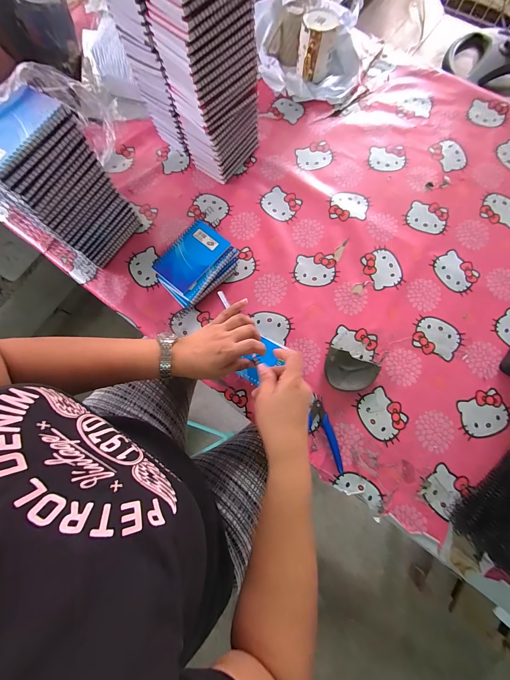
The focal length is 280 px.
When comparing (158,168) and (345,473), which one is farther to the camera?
(158,168)

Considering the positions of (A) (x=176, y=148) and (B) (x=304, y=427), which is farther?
(A) (x=176, y=148)

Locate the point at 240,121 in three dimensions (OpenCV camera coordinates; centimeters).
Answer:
(-2.8, -41.5, 53.0)

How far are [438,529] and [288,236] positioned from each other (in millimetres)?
567

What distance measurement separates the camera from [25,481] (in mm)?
216

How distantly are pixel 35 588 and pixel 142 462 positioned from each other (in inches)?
4.69

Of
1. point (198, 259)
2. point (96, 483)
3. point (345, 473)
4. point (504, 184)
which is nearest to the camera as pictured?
point (96, 483)

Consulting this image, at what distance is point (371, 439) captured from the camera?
470mm

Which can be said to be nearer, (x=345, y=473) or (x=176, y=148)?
(x=345, y=473)

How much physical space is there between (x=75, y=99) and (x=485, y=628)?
68.50 inches

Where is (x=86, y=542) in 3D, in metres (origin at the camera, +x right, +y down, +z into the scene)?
(-0.122, 0.147, 0.202)

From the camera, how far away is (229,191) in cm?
60.2

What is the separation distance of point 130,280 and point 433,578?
127.9 centimetres

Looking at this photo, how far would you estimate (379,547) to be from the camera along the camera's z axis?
1.03 meters

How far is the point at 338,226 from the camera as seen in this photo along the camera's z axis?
574mm

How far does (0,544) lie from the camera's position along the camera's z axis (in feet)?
0.58

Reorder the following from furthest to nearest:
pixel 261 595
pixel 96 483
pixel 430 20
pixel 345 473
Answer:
pixel 430 20
pixel 345 473
pixel 261 595
pixel 96 483

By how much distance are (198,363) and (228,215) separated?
351 millimetres

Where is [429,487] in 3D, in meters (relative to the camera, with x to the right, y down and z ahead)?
(0.278, 0.235, 0.445)

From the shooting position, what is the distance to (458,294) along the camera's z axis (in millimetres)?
529

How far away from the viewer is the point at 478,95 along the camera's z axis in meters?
0.63

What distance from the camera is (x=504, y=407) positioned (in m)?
0.47

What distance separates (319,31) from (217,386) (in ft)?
2.53
